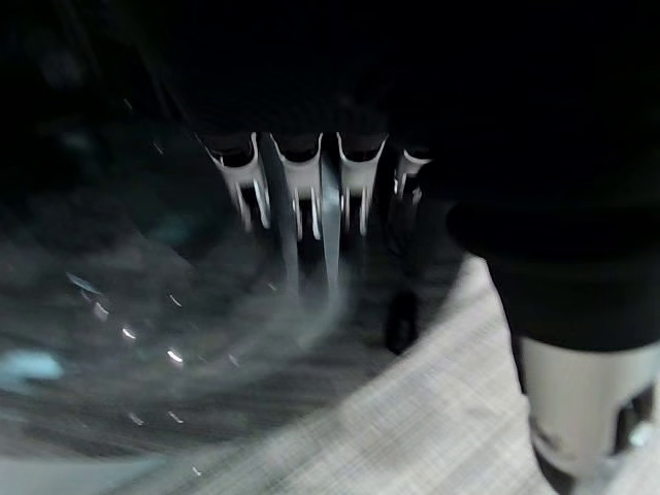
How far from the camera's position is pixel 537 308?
6.9 centimetres

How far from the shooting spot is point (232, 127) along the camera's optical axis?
0.237 feet

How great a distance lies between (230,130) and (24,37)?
169 mm

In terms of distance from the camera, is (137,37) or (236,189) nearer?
(137,37)

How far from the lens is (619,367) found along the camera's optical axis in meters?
0.069

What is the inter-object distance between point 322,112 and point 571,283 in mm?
56

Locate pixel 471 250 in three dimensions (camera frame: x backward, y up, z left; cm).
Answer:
(-6.9, 0.3, -2.9)

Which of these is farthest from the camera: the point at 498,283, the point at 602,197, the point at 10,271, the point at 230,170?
the point at 10,271

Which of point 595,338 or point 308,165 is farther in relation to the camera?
point 308,165

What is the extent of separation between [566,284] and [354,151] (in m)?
0.088

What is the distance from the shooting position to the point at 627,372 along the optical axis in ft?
0.226

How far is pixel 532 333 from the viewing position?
0.075m

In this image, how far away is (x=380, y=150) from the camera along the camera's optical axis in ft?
0.415

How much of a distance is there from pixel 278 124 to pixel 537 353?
8.0 cm

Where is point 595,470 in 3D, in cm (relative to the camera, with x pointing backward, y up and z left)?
(-8.9, -5.7, -7.1)

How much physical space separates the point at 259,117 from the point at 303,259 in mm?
138

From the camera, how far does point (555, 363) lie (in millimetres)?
77

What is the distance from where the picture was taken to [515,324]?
76 mm

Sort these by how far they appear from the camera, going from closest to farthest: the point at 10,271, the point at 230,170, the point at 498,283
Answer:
the point at 498,283
the point at 230,170
the point at 10,271

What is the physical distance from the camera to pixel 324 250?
7.57 inches

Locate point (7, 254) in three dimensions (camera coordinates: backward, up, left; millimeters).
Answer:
(-177, 7, 182)

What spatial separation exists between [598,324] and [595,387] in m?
0.022
